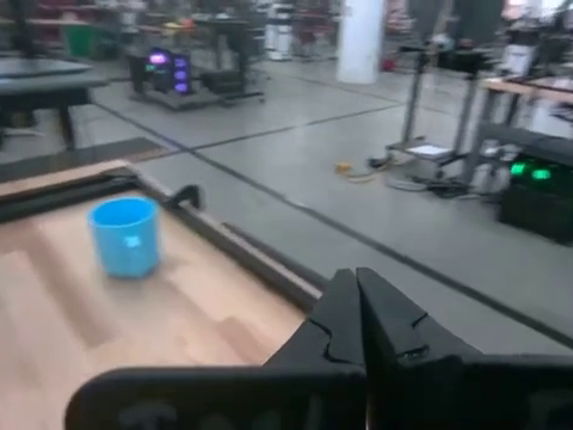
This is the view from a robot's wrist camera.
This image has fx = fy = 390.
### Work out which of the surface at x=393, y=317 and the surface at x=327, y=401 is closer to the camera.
The surface at x=327, y=401

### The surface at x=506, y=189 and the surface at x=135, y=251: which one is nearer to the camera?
The surface at x=135, y=251

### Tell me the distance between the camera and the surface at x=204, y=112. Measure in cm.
456.9 centimetres

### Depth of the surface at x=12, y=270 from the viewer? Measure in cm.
56.0 centimetres

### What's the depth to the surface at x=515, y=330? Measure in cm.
163.8 centimetres

